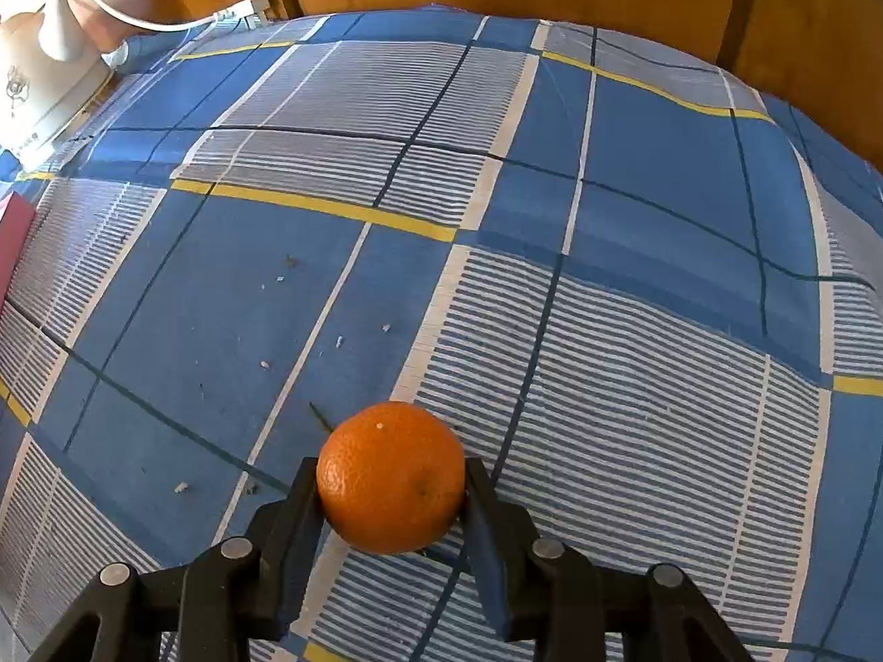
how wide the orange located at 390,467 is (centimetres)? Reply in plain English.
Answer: For the orange located at 390,467, the width is 3.8 cm.
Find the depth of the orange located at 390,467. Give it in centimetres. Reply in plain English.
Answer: The depth of the orange located at 390,467 is 9.7 cm.
